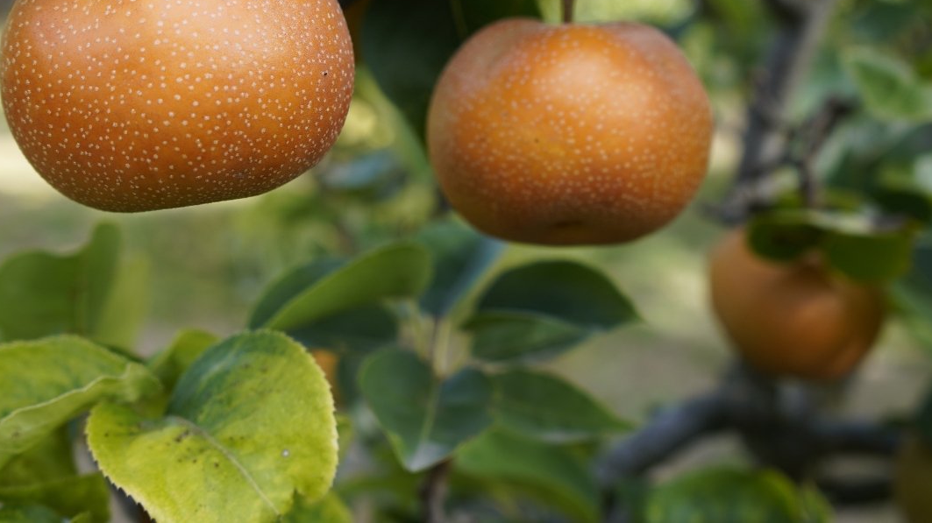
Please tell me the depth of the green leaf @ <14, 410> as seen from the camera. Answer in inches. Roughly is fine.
Its depth is about 14 in.
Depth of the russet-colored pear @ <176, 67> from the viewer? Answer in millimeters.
Looks like 304 mm.
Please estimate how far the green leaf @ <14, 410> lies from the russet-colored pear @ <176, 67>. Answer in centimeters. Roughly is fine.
Looks like 11 cm.
